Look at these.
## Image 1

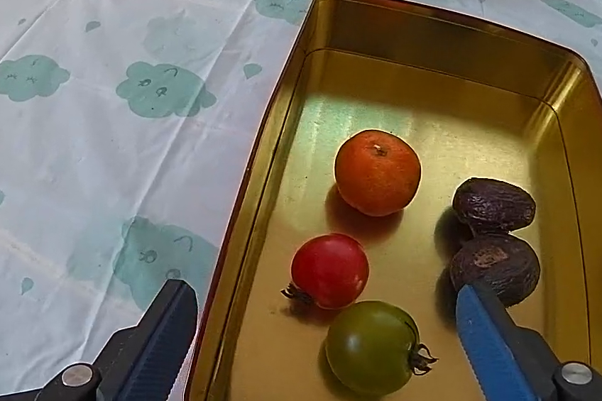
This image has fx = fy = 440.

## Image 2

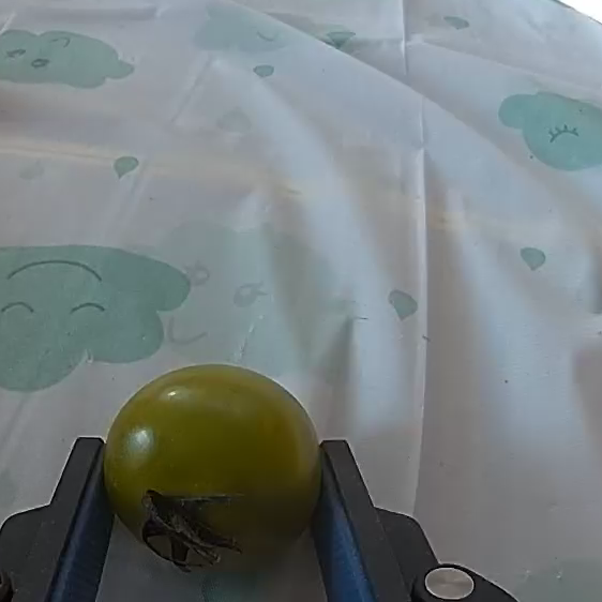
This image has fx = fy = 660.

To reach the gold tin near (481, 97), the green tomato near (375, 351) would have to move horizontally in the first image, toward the right.
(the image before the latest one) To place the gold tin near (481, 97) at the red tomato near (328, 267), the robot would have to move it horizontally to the left in the image.
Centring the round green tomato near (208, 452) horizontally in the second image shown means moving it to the right.
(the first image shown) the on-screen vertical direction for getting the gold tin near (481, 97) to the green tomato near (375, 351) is down
